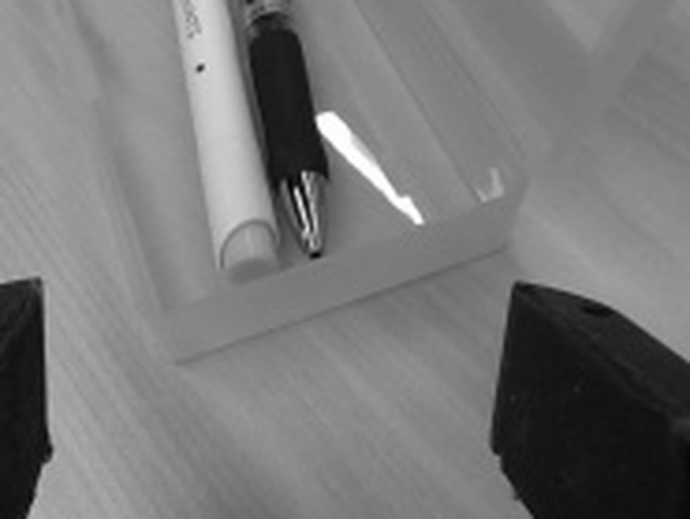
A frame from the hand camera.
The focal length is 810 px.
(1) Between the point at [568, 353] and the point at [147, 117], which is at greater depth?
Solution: Probably the point at [147, 117].
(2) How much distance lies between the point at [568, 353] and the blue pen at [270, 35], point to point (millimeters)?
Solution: It's about 112 millimetres.
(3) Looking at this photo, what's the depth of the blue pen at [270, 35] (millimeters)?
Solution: Roughly 177 millimetres.
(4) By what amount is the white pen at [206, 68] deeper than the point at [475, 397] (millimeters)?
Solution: Approximately 24 millimetres.
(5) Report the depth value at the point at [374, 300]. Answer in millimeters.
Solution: The depth is 158 millimetres.
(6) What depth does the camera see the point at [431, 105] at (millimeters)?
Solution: Its depth is about 182 millimetres.
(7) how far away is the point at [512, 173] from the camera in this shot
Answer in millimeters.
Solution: Depth: 166 millimetres.
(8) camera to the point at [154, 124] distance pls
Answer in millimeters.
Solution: It's roughly 181 millimetres from the lens.
